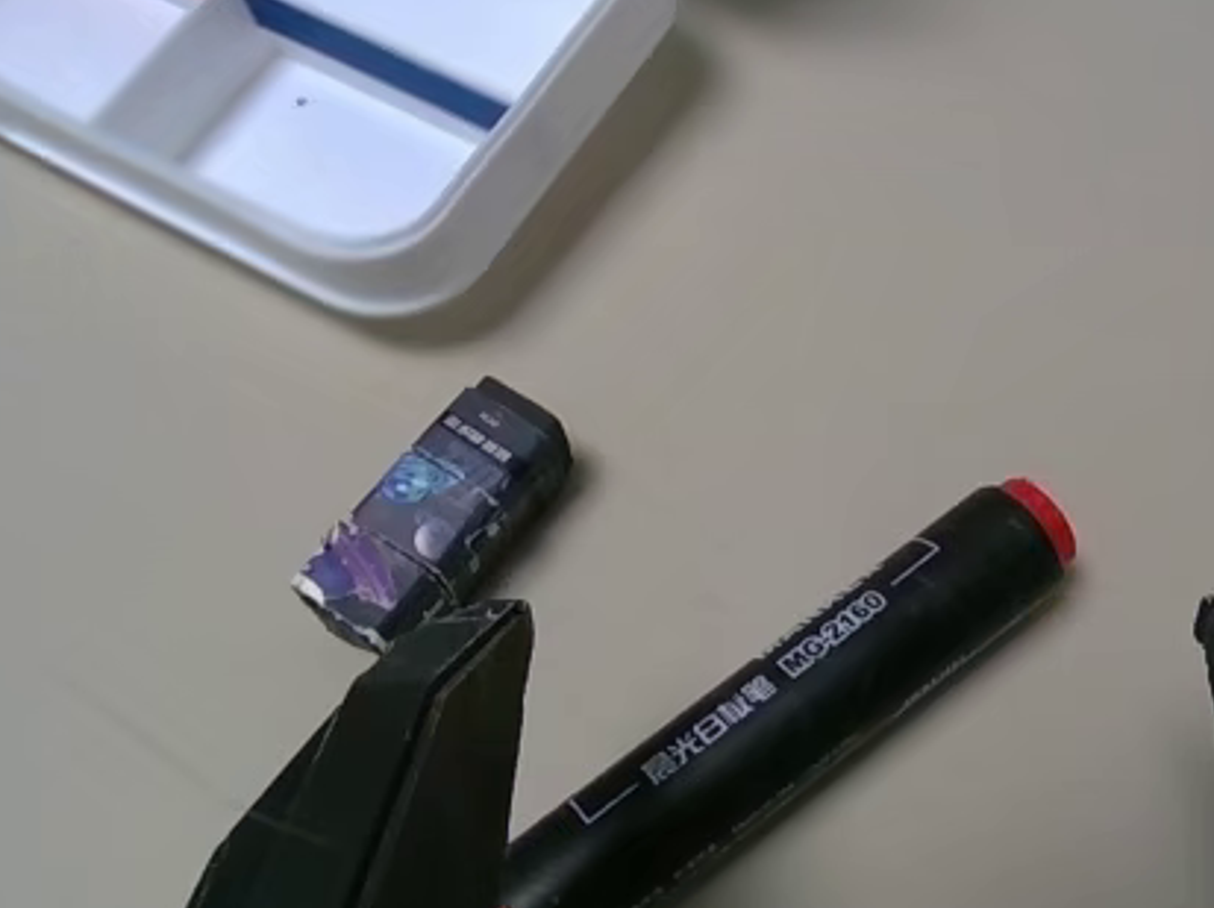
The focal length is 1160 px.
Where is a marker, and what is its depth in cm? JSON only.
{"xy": [798, 709], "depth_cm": 15.2}
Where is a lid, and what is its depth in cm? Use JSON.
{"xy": [339, 74], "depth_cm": 20.9}
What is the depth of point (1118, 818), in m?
0.16
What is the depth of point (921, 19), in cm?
21.5
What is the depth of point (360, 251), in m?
0.18
